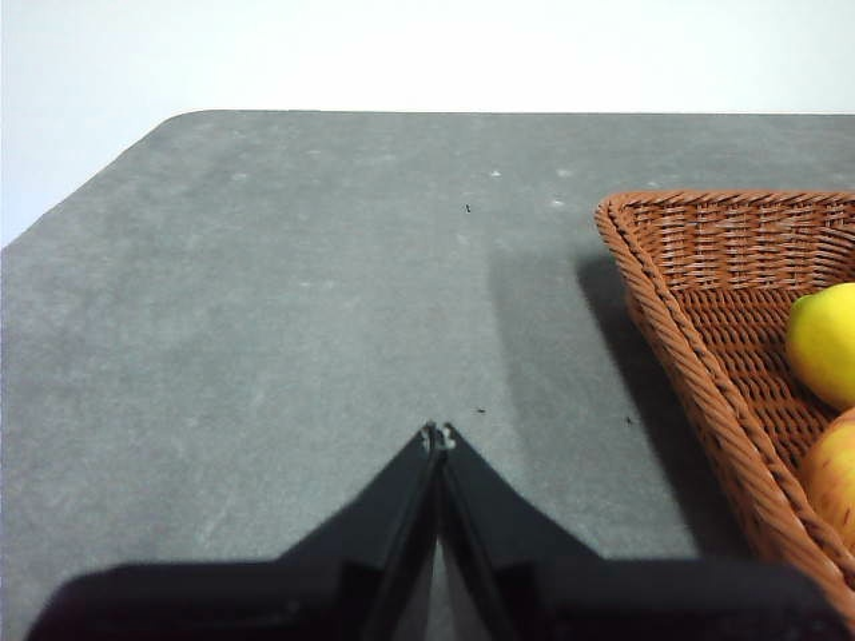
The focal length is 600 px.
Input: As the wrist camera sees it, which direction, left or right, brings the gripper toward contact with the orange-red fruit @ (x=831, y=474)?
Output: right
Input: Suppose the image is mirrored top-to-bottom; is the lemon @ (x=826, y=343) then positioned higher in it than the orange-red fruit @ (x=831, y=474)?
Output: no
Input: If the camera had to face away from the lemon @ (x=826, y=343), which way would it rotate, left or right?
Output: left
